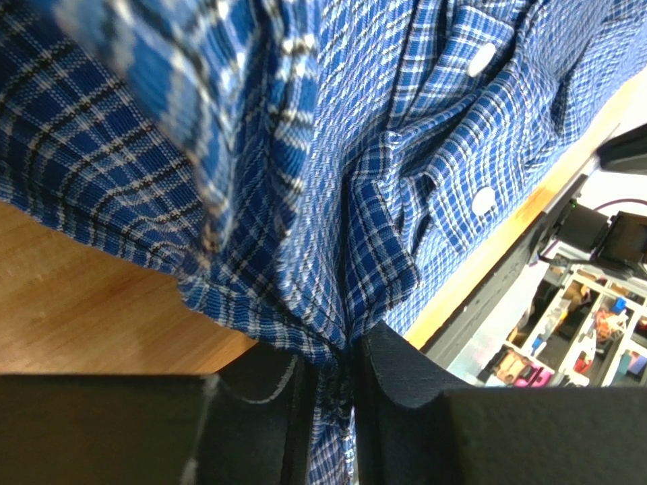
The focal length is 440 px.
> Find the difference in distance from the camera, pixel (590, 58) versus pixel (175, 246).
15.3 cm
> From the camera's point of view, is pixel (203, 277) more than 23 cm away?
no
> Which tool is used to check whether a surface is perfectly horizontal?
A spirit level
> Need depth of the checked shirt at (407, 152) from the camera.
14.2 cm
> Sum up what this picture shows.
A gripper with dark fingers is holding a bunched-up part of a blue checked garment over a wooden surface.
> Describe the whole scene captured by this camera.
Two dark gripper fingers at the bottom of the view are pinching a crumpled blue and white checked garment with pale buttons. The fabric lies over a wooden surface. At the right, beyond the edge of the surface, there is some black equipment and a white shelf unit with compartments holding assorted colourful items.
> How much farther away does pixel (555, 302) sit than pixel (255, 147)?
428.4 cm
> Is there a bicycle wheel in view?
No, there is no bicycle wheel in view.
